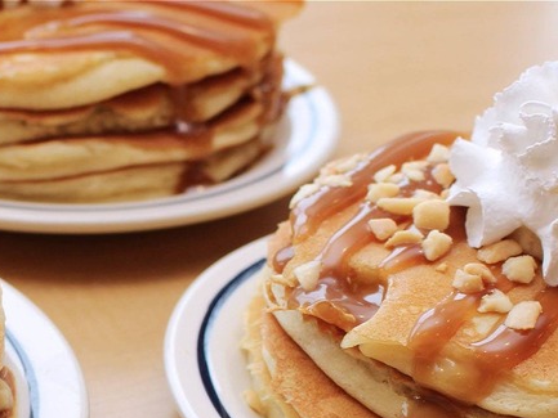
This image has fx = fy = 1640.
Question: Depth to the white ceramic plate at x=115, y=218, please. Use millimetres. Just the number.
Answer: 603

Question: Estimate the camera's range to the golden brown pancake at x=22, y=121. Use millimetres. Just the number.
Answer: 616

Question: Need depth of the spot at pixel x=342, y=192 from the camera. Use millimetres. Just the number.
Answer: 516

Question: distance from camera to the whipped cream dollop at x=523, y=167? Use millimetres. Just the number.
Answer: 477

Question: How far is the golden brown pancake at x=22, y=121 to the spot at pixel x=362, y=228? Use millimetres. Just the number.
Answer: 168

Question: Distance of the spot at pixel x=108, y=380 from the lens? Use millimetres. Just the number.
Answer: 549

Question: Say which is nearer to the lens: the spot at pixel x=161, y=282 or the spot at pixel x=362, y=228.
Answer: spot at pixel x=362, y=228

